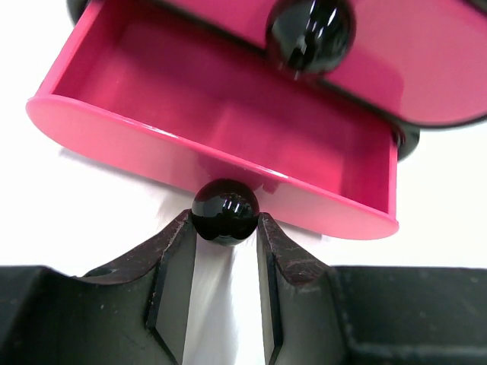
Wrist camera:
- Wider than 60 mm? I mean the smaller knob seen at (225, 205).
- no
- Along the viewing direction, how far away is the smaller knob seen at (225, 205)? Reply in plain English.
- From where the picture was taken, the smaller knob seen at (225, 205) is about 124 mm away.
